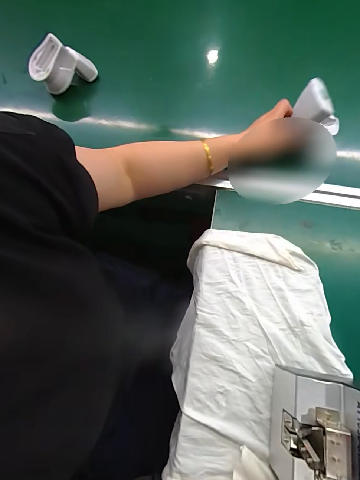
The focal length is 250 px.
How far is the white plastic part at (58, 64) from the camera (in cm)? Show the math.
Opposite edges: (42, 40), (95, 80)
Real size ≈ 14.0 cm
Size in pixels = √((95 − 42)² + (80 − 40)²) = 66 px
Depth = focal length × real size / size in pixels = 250 × 14.0 / 66 = 53.0 cm
